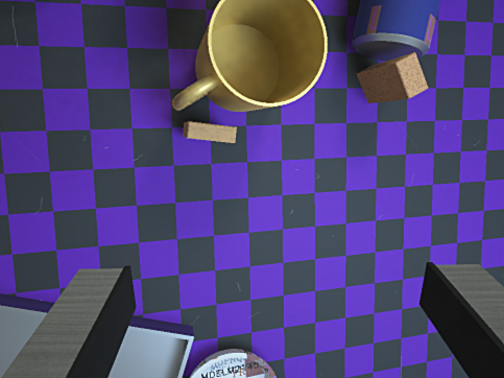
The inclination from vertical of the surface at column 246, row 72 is 90 deg.
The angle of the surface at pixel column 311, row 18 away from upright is 0 deg.
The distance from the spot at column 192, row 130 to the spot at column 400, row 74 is 17.9 cm.
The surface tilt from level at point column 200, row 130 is 1 deg.
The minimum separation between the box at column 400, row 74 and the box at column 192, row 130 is 14.4 cm.
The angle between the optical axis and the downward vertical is 17 deg.
